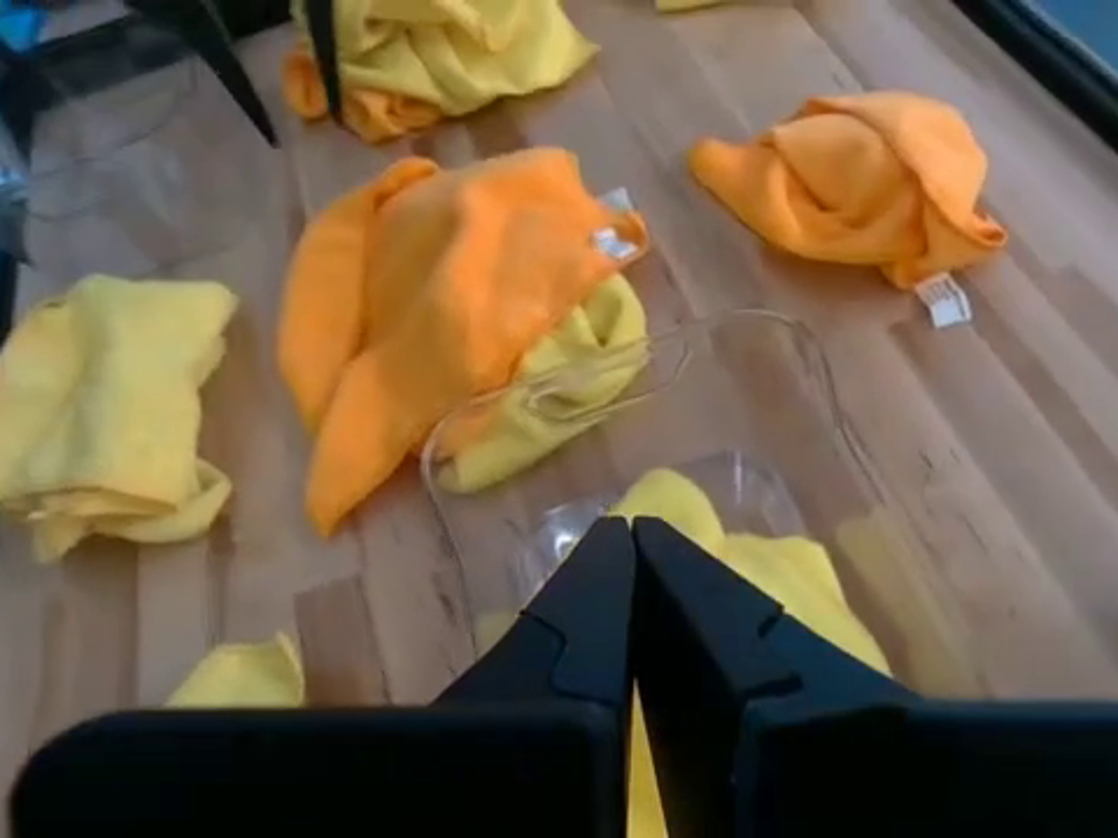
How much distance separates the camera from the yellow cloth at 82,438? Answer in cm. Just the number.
40
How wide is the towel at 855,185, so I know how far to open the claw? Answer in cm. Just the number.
13
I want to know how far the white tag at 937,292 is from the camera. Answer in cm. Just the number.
43
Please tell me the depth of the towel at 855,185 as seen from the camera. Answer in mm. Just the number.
417
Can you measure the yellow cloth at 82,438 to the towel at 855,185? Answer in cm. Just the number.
44
